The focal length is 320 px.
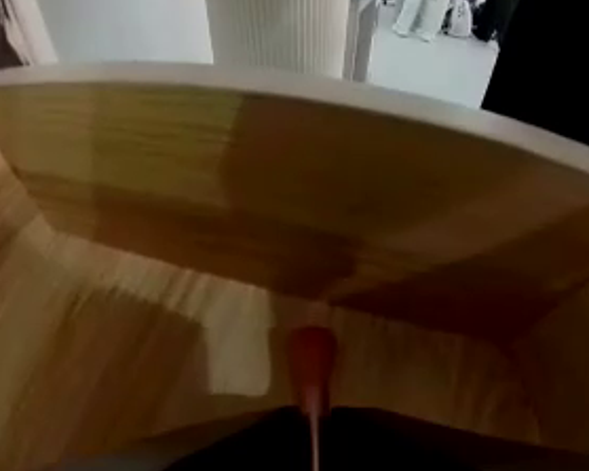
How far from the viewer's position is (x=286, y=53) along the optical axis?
1.886 feet

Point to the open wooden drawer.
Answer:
[62, 309]

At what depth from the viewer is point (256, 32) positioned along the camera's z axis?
54.4 centimetres

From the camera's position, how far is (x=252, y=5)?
19.91 inches

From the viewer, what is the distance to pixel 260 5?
0.50 meters
